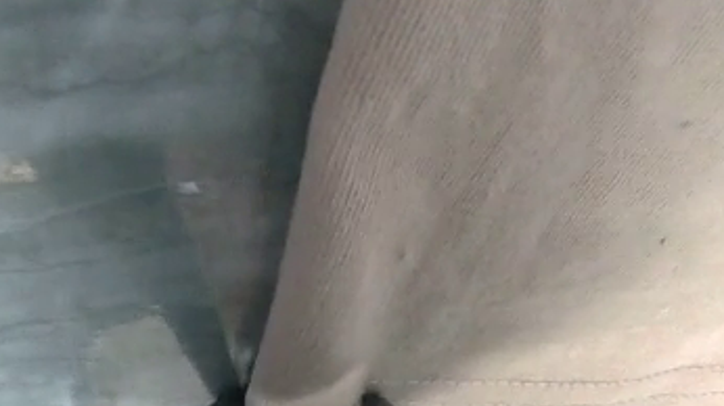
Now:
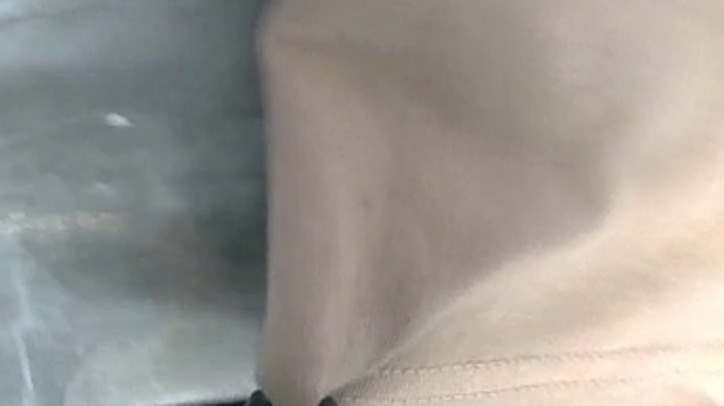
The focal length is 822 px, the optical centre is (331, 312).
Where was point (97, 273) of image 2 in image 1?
[154, 333]
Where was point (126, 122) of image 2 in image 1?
[200, 189]
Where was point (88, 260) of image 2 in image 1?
[145, 322]
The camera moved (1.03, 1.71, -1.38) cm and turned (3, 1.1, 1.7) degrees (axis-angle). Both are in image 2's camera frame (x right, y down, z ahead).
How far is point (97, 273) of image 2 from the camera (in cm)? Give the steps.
Same point in image 1: (154, 333)
Lens distortion: small
With the camera's turn undone = (154, 333) rotated by (-3, -1.1, -1.7) degrees = (138, 382)
Disparity in y = 382 − 273 = 109 px
Pixels from centre = 382 − 312 = 70 px
Depth = (focal length × move down − pixels from centre × move ahead) ÷ disparity = (822 × 1.71 − 70 × (-1.38)) ÷ 109 = (1405.62 − (-96.6)) ÷ 109 = 1502.22 ÷ 109 = 13.8 cm
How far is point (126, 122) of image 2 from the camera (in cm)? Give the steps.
Same point in image 1: (200, 189)
Lens distortion: small
With the camera's turn undone = (200, 189) rotated by (-3, -1.1, -1.7) degrees = (182, 237)
Disparity in y = 237 − 122 = 115 px
Pixels from centre = 237 − 312 = -75 px
Depth = (focal length × move down − pixels from centre × move ahead) ÷ disparity = (822 × 1.71 − (-75) × (-1.38)) ÷ 115 = (1405.62 − 103.5) ÷ 115 = 1302.12 ÷ 115 = 11.3 cm
